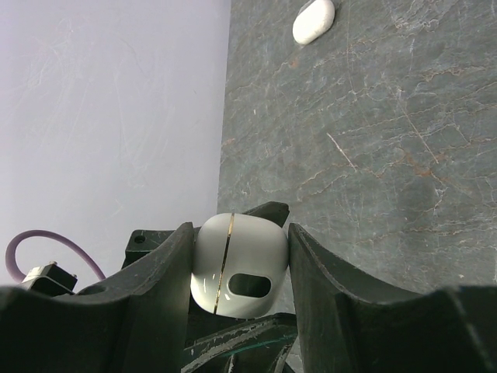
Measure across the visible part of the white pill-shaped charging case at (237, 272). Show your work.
Physical size ≈ 4.8 cm
Endpoints: (231, 316), (247, 215)
Apparent size = √((247 − 231)² + (316 − 215)²) = 102 px
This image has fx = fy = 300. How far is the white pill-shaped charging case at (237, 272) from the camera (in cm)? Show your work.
Distance from the camera = focal length × physical size / apparent size = 300 × 4.8 / 102 = 14.1 cm
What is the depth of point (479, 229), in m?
0.225
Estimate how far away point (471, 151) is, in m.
0.231
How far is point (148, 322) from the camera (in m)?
0.070
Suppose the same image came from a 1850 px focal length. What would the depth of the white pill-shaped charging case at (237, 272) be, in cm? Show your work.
Distance from the camera = focal length × physical size / apparent size = 1850 × 4.8 / 102 = 87.1 cm
